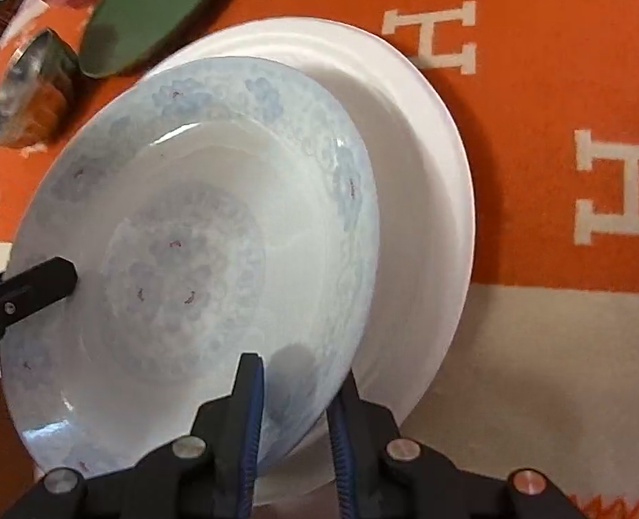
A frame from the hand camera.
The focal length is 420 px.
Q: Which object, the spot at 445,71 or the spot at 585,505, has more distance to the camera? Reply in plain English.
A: The spot at 445,71 is more distant.
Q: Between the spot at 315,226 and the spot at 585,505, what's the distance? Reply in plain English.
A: Best guess: 13.6 cm.
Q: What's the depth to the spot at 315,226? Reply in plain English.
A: Its depth is about 14.0 cm.
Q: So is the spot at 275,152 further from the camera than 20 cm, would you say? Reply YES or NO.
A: NO.
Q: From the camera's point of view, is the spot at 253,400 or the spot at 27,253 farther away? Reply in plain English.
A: The spot at 27,253, I'd say.
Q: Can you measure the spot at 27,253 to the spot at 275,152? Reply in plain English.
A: Around 13.4 cm.
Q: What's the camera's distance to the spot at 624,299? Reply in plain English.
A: 11.4 cm, roughly.
